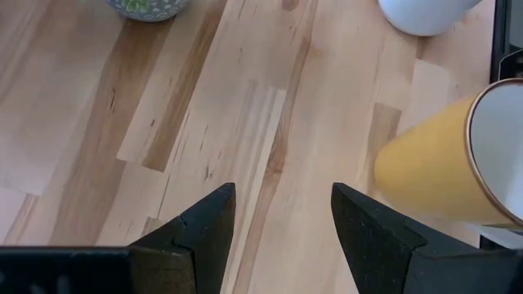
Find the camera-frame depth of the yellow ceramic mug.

Around 165mm.

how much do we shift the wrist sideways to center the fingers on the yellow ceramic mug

Roughly 107mm right.

